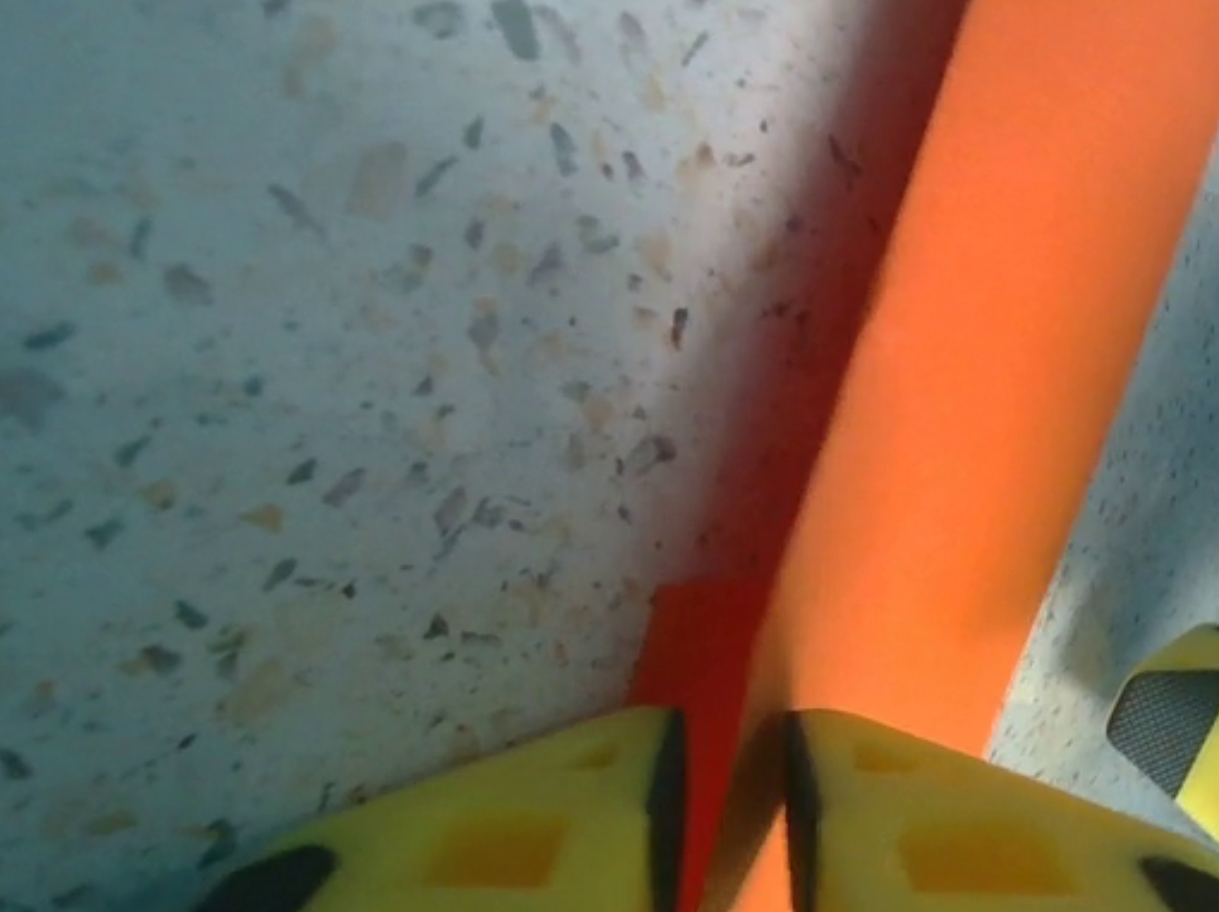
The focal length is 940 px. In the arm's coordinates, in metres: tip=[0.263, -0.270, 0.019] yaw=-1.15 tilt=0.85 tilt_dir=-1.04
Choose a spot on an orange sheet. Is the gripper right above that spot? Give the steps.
Orange sheet: at (1088, 87)
Spot straight below the gripper: (723, 744)
Offset right in the picture: about 0.079 m
Offset up in the picture: about 0.060 m
Picture right, in the arm's axes = (cos(yaw), sin(yaw)) = (cos(-1.15), sin(-1.15)) = (0.408, -0.913)
Picture up, in the arm's axes = (-sin(yaw), cos(yaw)) = (0.913, 0.408)
Move = offset right * picture right + offset up * picture up = 0.079 * (0.408, -0.913) + 0.060 * (0.913, 0.408) = (0.087, -0.048) m
Goal = tip + move = (0.263, -0.270) + (0.087, -0.048) = (0.350, -0.318) m
Distance to move = sqrt(0.087^2 + (-0.048)^2) = 0.099 m
Lined up (within 0.02 m)? 0.099 >= 0.02, so no
